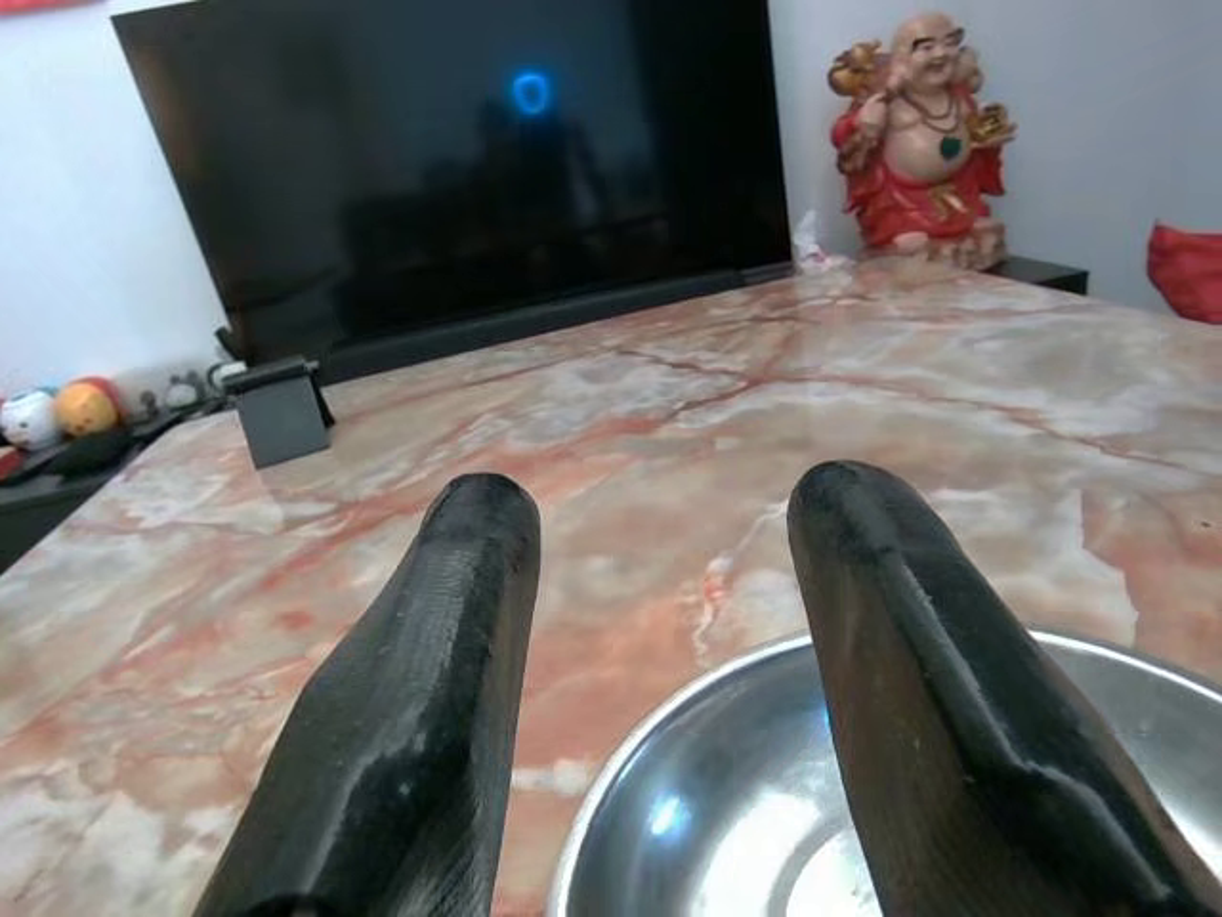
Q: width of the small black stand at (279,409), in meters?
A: It measures about 0.069 m.
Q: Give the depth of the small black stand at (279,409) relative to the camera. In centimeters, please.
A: 65.4 cm, roughly.
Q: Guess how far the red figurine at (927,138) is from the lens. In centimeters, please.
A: It's roughly 134.8 cm from the lens.
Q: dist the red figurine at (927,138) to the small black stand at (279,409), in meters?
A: 1.201 m or so.
